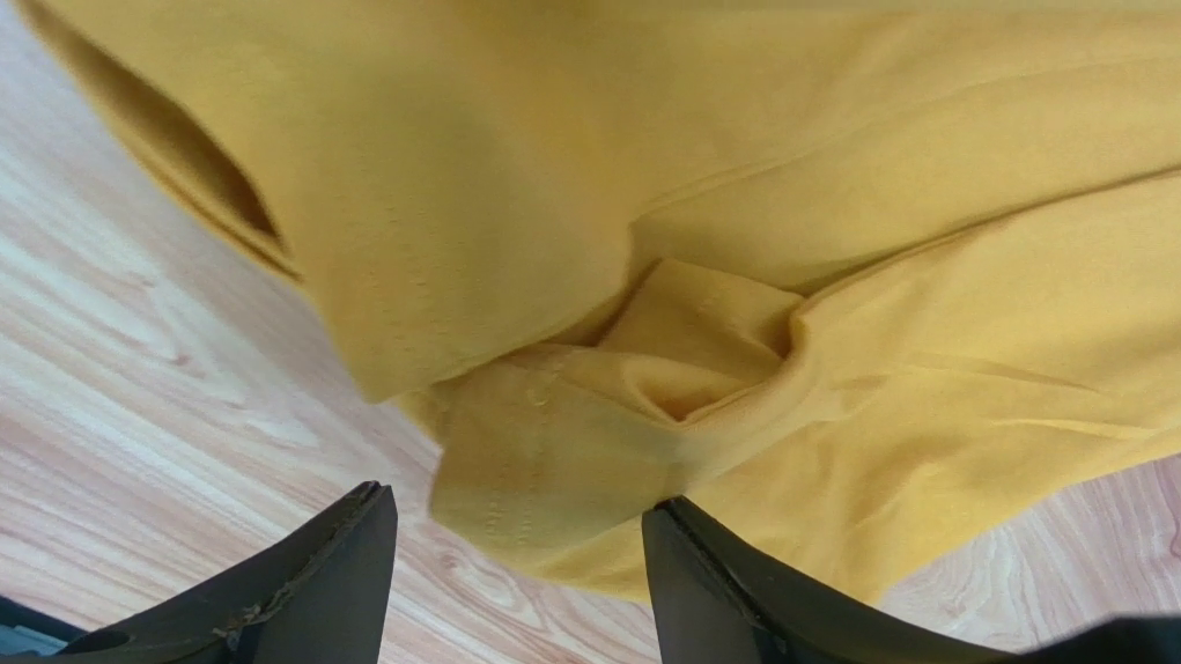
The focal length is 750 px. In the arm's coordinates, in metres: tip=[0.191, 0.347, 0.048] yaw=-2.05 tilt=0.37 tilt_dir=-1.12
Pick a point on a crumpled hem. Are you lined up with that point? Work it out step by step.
Crumpled hem: pixel (569, 451)
Going straight down, the gripper lands at: (515, 499)
Error right in the picture ≈ 0.010 m
Error up in the picture ≈ 0.013 m
Picture right, in the arm's axes = (cos(yaw), sin(yaw)) = (cos(-2.05), sin(-2.05)) = (-0.461, -0.887)
Picture up, in the arm's axes = (-sin(yaw), cos(yaw)) = (0.887, -0.461)
Move = error right · picture right + error up · picture up = 0.010 · (-0.461, -0.887) + 0.013 · (0.887, -0.461) = (0.007, -0.015) m
New position = tip + move = (0.191, 0.347) + (0.007, -0.015) = (0.198, 0.332) m
Distance to move = √(0.007² + (-0.015)²) = 0.017 m
Lined up (within 0.02 m)? 0.017 < 0.02, so yes
